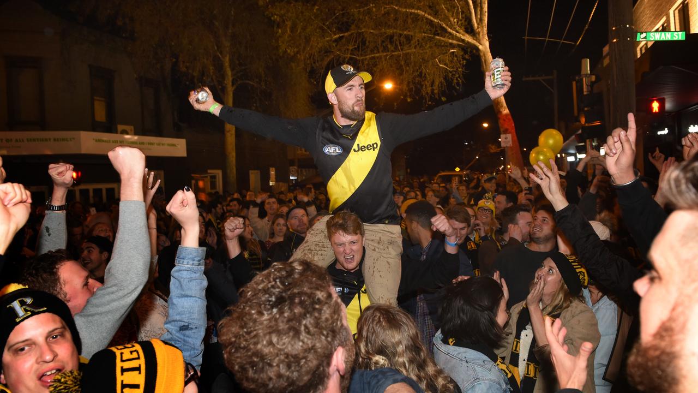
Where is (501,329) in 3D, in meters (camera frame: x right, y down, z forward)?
(1.08, 0.94, 3.75)

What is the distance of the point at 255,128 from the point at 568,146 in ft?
141

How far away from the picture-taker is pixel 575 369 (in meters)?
2.12

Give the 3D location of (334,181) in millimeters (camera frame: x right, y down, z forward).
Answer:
(-119, -123, 4355)

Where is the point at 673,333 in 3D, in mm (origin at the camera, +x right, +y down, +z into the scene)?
(901, 381, 1469)

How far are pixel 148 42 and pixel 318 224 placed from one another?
20.5 meters

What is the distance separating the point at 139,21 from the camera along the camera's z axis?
2161 cm

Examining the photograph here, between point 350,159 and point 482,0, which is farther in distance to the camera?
point 482,0

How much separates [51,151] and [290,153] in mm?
24410

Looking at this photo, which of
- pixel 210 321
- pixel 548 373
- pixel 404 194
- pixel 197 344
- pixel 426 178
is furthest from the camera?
pixel 426 178

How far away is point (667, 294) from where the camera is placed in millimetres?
1516

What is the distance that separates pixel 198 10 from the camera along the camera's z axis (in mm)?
22594

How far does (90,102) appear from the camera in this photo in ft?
74.0

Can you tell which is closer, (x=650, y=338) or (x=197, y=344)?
(x=650, y=338)

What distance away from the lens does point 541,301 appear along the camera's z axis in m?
4.34

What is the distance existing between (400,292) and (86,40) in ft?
73.4

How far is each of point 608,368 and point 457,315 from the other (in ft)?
4.14

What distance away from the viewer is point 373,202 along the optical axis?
4.39m

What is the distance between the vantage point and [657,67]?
1148 centimetres

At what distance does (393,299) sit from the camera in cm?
421

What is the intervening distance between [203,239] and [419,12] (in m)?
12.4

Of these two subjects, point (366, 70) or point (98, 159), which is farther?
point (98, 159)

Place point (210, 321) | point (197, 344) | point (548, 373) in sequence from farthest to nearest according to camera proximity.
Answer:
1. point (210, 321)
2. point (548, 373)
3. point (197, 344)
